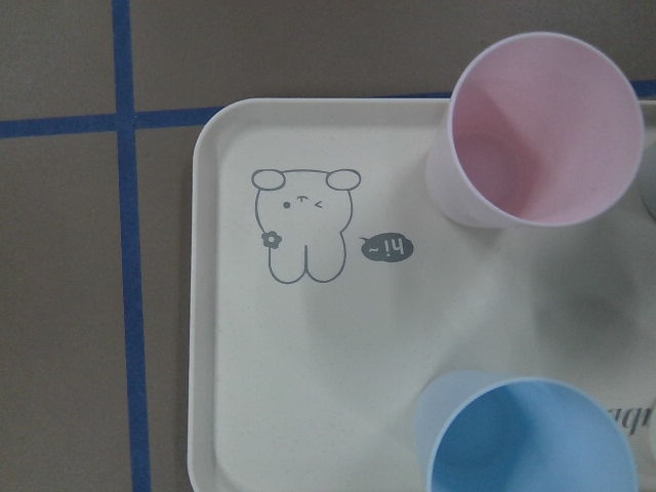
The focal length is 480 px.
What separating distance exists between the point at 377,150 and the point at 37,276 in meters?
0.196

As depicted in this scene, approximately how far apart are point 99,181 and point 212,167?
6.3 cm

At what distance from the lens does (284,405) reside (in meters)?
0.249

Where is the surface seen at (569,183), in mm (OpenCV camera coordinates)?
(111, -30, 220)

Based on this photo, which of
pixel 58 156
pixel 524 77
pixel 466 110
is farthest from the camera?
pixel 58 156

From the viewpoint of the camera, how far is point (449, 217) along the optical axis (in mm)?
259

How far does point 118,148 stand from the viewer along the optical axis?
26.1cm

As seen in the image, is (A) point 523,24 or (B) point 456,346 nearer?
(B) point 456,346

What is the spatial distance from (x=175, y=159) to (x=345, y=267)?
11.0cm

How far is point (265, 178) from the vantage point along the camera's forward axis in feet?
0.852

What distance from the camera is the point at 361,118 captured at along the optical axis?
0.858 feet

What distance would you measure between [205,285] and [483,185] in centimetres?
15.9

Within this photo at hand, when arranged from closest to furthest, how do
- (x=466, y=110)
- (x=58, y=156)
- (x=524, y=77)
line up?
(x=524, y=77)
(x=466, y=110)
(x=58, y=156)

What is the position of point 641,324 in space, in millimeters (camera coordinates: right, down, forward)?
(169, 41, 256)

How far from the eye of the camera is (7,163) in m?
0.259

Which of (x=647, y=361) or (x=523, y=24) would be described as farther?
(x=523, y=24)

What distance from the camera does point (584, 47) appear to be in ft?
0.602

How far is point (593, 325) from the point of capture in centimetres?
25.6

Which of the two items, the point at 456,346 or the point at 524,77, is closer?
the point at 524,77

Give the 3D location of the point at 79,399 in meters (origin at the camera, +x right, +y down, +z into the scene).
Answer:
(-0.131, 0.079, 0.249)

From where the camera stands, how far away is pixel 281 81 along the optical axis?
0.877ft

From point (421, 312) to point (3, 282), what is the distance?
0.224 m

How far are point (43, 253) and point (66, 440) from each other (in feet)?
0.324
